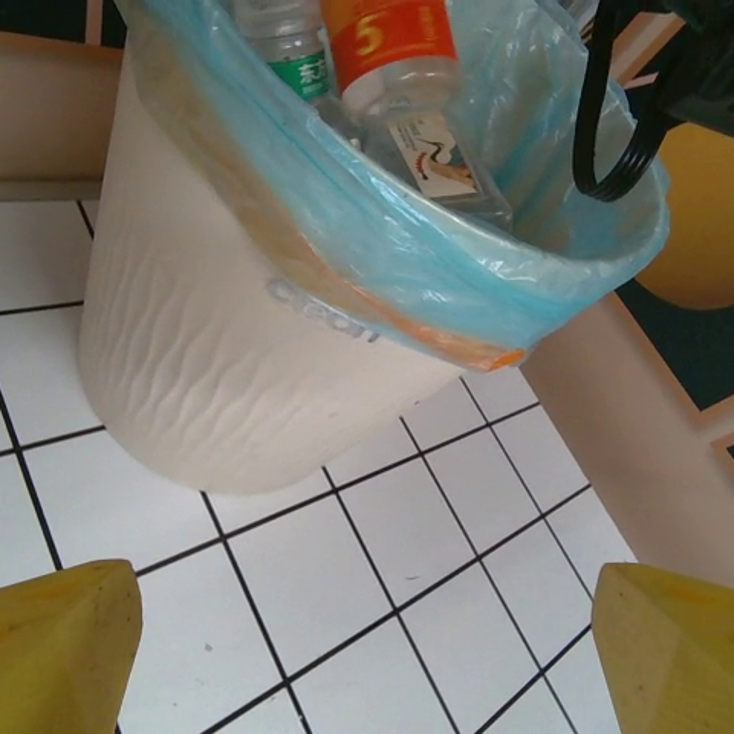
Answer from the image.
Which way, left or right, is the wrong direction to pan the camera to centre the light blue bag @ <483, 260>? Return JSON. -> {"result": "left"}
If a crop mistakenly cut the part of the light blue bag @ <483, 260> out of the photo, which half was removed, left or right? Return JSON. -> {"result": "right"}
